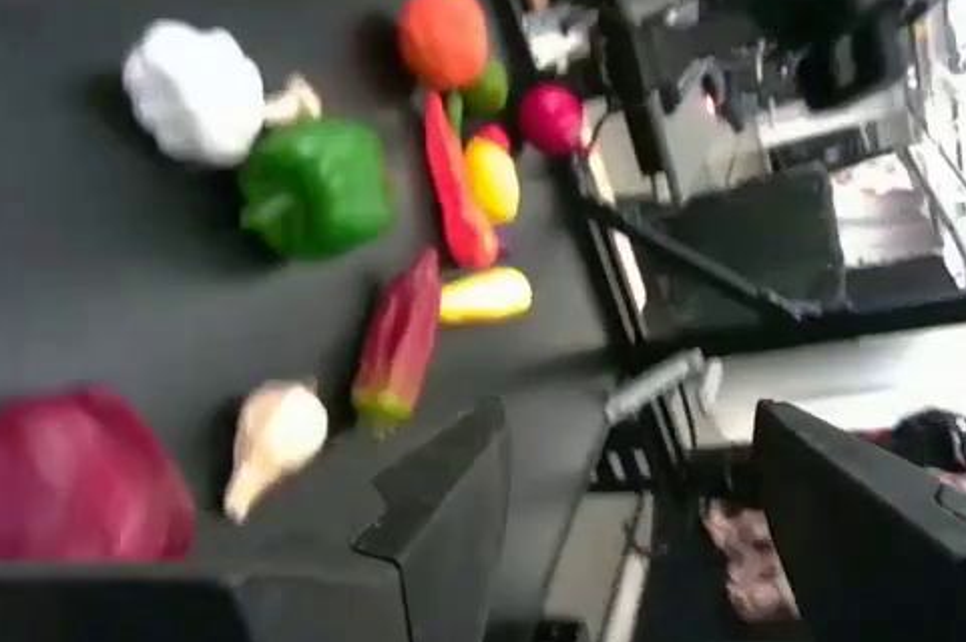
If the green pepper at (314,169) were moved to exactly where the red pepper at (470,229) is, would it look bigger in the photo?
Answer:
no
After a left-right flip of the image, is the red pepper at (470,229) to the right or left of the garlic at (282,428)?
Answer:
left
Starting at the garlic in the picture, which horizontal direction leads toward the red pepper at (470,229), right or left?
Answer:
right
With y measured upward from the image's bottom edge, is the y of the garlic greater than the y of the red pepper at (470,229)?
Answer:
no
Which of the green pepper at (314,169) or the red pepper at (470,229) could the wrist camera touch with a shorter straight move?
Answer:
the green pepper
